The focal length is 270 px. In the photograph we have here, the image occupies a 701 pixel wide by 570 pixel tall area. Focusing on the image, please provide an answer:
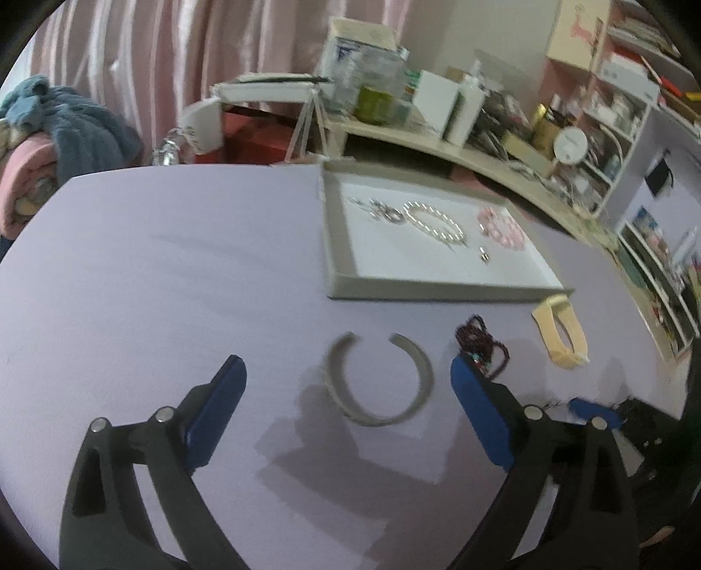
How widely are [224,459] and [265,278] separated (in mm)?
131

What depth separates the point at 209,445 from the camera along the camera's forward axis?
66mm

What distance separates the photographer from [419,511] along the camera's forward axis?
4.28 inches

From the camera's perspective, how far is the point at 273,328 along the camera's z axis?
17.2 centimetres

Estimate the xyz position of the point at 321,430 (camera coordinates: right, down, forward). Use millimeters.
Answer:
(-15, 80, 135)

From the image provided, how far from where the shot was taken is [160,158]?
0.53 metres

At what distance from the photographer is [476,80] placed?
2.134 feet

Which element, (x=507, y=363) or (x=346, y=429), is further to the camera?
(x=507, y=363)

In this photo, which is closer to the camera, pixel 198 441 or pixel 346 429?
pixel 198 441

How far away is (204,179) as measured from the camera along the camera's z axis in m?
0.28

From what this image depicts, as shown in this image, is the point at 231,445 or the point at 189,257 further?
the point at 189,257

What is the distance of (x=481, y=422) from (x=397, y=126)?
0.74 m

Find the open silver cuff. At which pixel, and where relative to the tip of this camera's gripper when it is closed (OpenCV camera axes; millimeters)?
(379, 379), offset (20, 24, 32)

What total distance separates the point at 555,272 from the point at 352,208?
273 millimetres

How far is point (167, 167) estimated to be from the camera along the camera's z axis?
28.6 centimetres

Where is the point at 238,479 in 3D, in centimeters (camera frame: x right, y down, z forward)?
(-5.8, 10.1, 10.5)

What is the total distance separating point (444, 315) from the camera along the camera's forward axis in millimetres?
209

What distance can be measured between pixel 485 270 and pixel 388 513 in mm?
244
